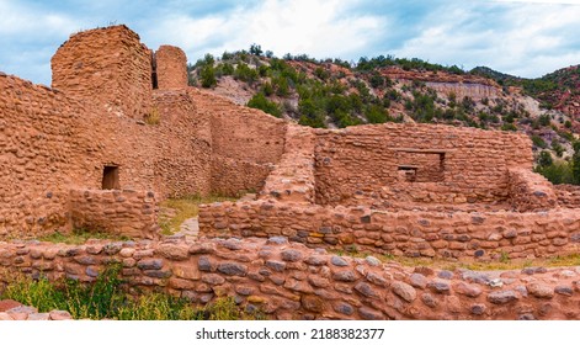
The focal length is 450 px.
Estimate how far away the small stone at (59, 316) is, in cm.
323.1
